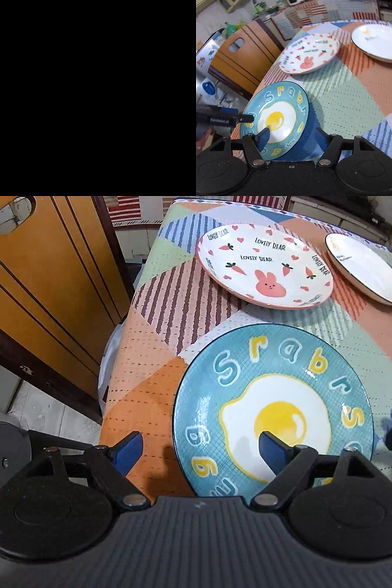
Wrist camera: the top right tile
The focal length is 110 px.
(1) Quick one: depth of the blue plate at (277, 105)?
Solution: It's 290 mm away.
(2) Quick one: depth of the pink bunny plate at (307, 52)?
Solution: It's 351 mm away.
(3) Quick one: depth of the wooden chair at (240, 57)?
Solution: It's 511 mm away.
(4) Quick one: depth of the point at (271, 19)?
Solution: It's 1301 mm away.
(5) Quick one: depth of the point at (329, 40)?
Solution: It's 315 mm away.
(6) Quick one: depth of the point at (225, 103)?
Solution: It's 1172 mm away.
